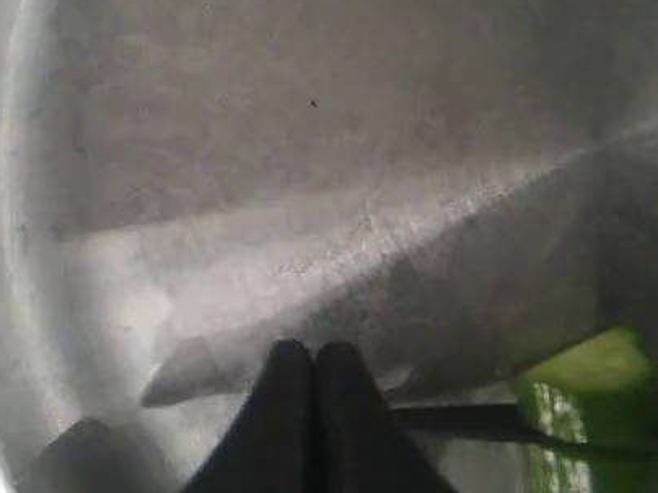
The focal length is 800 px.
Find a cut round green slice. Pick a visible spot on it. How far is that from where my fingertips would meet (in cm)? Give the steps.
Where the fingertips would meet: at (316, 402), depth ≈ 12.0 cm
Cut round green slice: at (593, 394), depth ≈ 12.9 cm
Forward = object depth − fingertip depth = 12.9 − 12.0 = 0.9 cm
Right of the fingertips ≈ 4.4 cm
Down from the fingertips ≈ 0.1 cm
Distance = √(forward² + right² + down²) = √(0.9² + 4.4² + 0.1²) = 4.5 cm
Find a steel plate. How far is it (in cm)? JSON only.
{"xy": [456, 103], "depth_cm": 16.1}
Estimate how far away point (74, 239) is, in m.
0.160
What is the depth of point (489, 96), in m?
0.161
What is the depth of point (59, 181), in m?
0.162
